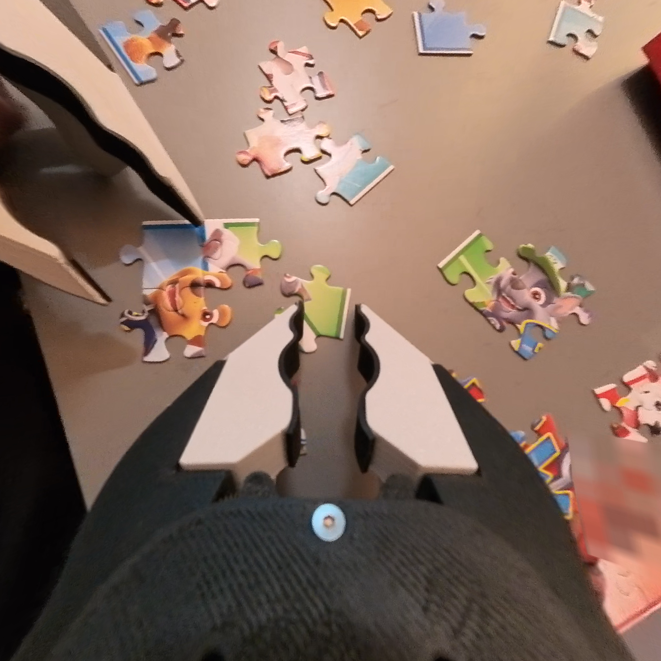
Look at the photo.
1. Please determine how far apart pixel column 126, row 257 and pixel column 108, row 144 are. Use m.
0.054 m
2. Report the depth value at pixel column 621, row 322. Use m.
0.174 m
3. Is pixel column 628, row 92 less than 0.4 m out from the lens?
yes
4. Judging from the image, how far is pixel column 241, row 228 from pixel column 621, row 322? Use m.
0.241 m
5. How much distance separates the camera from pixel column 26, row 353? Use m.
0.147 m
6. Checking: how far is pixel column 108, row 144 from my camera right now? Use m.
0.122 m
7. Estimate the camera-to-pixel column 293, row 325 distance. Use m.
0.117 m
